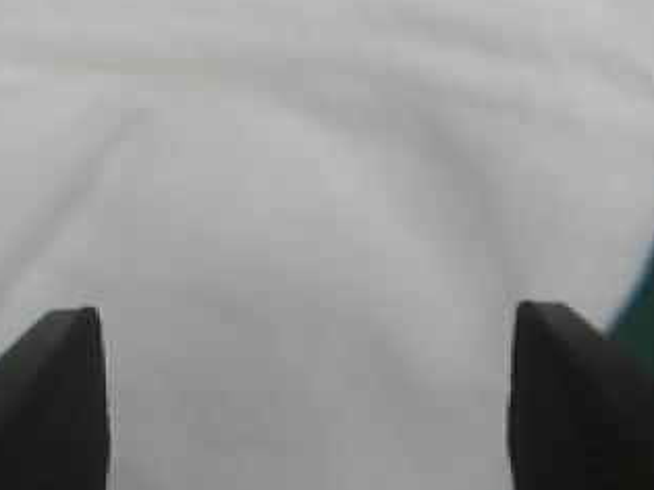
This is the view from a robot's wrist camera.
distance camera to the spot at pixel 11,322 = 24.4 cm
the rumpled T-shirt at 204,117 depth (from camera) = 22.6 cm
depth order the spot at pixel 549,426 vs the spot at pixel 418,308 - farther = The spot at pixel 418,308
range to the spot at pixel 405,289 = 21.6 cm
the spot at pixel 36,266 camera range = 24.0 cm
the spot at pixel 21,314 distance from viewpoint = 24.3 cm
